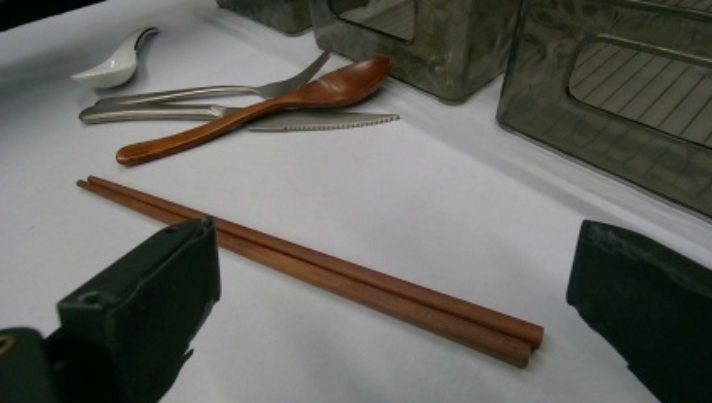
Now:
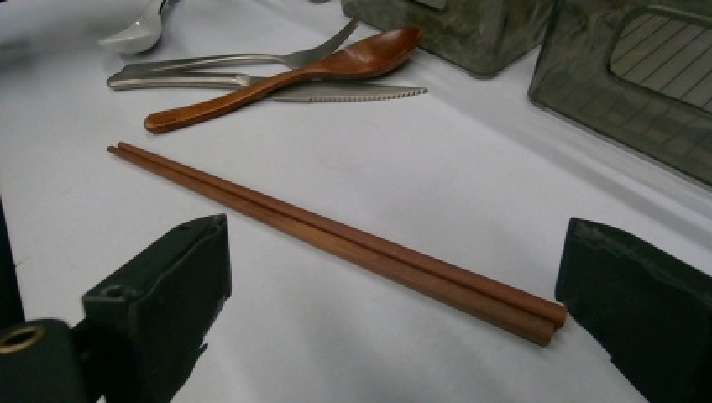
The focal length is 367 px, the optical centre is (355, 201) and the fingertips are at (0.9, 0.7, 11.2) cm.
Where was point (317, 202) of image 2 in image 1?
[292, 230]
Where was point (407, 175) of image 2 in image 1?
[382, 200]
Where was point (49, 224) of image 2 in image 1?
[10, 263]
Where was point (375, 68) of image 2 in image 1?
[348, 96]
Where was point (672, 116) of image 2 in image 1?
[631, 136]
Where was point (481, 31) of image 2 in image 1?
[448, 60]
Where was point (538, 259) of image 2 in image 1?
[513, 279]
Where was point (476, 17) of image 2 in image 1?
[443, 47]
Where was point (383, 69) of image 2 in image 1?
[356, 98]
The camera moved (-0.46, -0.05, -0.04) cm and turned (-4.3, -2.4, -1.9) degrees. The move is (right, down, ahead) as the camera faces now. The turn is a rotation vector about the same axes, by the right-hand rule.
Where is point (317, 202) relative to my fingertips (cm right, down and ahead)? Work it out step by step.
In image 1: (292, 230)
Lens distortion: small
With the camera's turn undone = (292, 230) rotated by (4.3, 2.4, 1.9) degrees = (307, 200)
Disparity in x = 307 - 317 = -10 px
Pixels from centre = 307 - 355 = -48 px
Depth = (focal length * move right - pixels from centre * move ahead) / disparity = (367 * (-0.46) - (-48) * (-0.04)) / (-10) = (-168.82 - 1.92) / (-10) = -170.74 / (-10) = 17.1 cm
Right of the camera = (x - centre x) * depth / focal length = (317 - 355) * 17.1 / 367 = -1.8 cm
Down from the camera = (y - centre y) * depth / focal length = (202 - 201) * 17.1 / 367 = 0.0 cm
Offset = (right, down, depth) - fingertips = (-1.8, 0.0, 17.1) - (0.9, 0.7, 11.2) = (-2.7, -0.7, 5.9) cm
Would the fingertips close on that exact spot? no
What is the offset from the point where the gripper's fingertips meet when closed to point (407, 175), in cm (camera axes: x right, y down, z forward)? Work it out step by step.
In image 1: (382, 200)
Lens distortion: small, but the parallax is too slight for a reliable depth
Depth by eye ≈ 18.2 cm
Right of the camera = (x - centre x) * depth / focal length = (407 - 355) * 18.2 / 367 = 2.6 cm
Down from the camera = (y - centre y) * depth / focal length = (175 - 201) * 18.2 / 367 = -1.3 cm
Offset = (right, down, depth) - fingertips = (2.6, -1.3, 18.2) - (0.9, 0.7, 11.2) = (1.7, -2.0, 7.0) cm
Would the fingertips close on that exact spot? no
